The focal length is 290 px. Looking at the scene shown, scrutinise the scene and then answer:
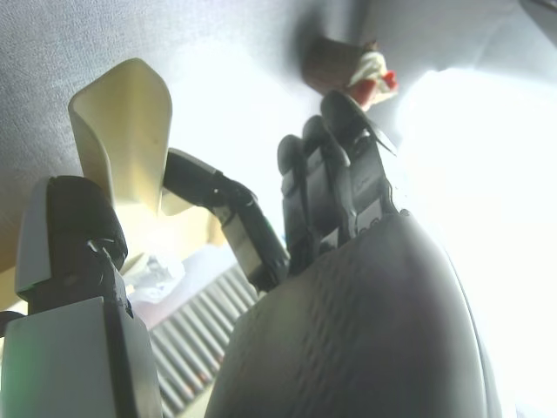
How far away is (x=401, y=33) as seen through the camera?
29.0 centimetres

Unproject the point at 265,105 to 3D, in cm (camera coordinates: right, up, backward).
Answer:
(-2.8, 10.3, -25.2)

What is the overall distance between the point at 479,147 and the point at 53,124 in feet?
1.218

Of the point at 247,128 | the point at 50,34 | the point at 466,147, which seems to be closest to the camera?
the point at 50,34

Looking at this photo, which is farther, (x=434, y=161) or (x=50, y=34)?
(x=434, y=161)

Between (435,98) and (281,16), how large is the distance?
19.1 centimetres

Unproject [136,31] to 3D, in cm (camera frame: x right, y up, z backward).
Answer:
(-7.7, 9.1, -13.5)

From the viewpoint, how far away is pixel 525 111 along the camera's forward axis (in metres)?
0.263

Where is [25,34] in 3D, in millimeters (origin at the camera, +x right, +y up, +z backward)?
(-102, 71, -103)

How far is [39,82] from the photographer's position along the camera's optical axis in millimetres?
115

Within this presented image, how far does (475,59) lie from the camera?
0.260 metres

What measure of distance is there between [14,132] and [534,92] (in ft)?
1.187

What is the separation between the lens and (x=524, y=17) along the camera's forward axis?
0.225 metres

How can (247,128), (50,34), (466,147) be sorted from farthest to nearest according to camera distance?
(466,147)
(247,128)
(50,34)

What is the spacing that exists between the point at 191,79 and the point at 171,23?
0.033m

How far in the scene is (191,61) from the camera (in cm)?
16.9

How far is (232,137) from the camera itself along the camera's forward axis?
238 millimetres

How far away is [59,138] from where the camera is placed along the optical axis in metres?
0.134

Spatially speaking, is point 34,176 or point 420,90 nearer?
point 34,176

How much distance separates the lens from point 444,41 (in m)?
0.268

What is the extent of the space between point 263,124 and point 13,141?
18.0 cm

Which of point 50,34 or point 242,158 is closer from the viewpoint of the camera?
point 50,34

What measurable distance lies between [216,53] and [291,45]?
0.268 ft
